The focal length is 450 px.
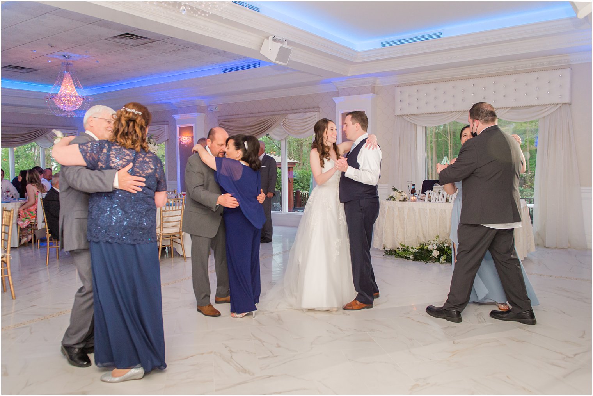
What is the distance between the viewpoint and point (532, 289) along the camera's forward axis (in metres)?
4.20

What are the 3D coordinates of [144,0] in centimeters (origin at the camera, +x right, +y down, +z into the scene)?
(-99, -129, 295)

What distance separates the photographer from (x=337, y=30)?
7.39m

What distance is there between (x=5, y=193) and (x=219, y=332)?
716 cm

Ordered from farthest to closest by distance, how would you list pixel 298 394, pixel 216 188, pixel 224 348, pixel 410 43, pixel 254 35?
1. pixel 410 43
2. pixel 254 35
3. pixel 216 188
4. pixel 224 348
5. pixel 298 394

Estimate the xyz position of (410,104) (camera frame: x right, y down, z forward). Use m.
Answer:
(2.17, -1.78, 8.62)

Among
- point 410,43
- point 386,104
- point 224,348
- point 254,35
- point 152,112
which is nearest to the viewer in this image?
point 224,348

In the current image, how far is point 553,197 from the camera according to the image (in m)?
7.50

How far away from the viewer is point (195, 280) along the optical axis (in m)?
4.07

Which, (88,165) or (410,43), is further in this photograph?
(410,43)

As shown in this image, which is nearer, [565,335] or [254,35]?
[565,335]

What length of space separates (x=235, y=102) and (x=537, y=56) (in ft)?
21.4

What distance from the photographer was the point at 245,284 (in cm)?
385

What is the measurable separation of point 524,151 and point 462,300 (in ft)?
17.7

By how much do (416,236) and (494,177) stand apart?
124 inches

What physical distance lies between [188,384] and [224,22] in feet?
14.8

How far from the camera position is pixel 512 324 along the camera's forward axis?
12.6 ft

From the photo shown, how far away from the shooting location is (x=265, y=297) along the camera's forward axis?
14.9 ft

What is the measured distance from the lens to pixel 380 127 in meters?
9.10

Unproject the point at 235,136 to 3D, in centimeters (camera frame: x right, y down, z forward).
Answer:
(-52, -52, 386)

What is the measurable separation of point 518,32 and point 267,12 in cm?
371

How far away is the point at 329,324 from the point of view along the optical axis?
3861mm

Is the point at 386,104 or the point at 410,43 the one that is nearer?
the point at 410,43
